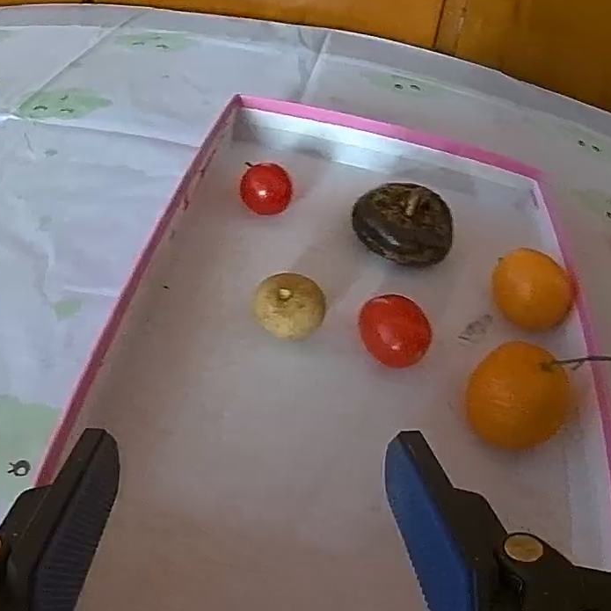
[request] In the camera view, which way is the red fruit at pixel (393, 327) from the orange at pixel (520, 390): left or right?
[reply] left
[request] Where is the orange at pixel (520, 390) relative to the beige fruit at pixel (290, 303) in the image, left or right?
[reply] right
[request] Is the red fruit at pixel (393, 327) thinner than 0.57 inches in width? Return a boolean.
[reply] false
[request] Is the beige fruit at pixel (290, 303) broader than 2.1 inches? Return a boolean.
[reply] false
